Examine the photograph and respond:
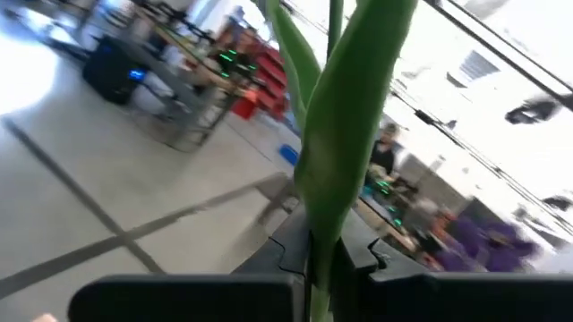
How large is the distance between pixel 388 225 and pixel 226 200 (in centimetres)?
147.9

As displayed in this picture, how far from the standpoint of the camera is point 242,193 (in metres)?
3.138

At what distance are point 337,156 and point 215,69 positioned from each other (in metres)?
3.135

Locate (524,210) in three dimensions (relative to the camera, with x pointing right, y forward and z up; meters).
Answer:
(3.292, 4.017, -0.657)

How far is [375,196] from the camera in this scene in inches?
114.71

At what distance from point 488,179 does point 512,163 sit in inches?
14.23

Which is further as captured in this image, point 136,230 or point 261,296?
point 136,230

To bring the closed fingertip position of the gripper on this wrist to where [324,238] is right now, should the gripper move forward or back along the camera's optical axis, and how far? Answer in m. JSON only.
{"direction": "back", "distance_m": 0.025}

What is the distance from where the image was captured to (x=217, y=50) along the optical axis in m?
3.191

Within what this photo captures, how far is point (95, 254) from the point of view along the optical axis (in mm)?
1382

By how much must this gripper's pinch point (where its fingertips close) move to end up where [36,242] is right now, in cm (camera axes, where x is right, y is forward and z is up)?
(-110.8, 113.7, -32.5)

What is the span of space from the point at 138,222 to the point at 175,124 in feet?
5.276

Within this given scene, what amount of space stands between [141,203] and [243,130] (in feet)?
11.325

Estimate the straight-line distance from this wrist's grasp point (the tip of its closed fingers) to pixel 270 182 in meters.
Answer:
3.925

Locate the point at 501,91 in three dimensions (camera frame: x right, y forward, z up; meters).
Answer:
(2.743, 3.701, 0.931)

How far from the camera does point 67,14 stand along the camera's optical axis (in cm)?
350.8

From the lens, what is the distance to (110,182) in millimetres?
1877

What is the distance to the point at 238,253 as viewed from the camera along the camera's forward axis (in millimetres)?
2174

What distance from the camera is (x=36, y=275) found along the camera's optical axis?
3.741ft

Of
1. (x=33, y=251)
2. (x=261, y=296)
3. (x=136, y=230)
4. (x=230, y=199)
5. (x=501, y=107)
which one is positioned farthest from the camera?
(x=501, y=107)

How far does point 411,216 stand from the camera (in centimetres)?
310.7

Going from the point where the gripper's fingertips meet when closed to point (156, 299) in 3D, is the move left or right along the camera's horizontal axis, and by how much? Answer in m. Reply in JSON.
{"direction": "left", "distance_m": 0.026}

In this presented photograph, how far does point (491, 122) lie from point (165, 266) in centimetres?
420.1

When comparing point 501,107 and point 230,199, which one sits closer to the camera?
point 230,199

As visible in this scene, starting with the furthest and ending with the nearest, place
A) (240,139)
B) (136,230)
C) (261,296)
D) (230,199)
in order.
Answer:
1. (240,139)
2. (230,199)
3. (136,230)
4. (261,296)

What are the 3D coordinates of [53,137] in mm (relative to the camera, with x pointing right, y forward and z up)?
(-1538, 1872, 173)
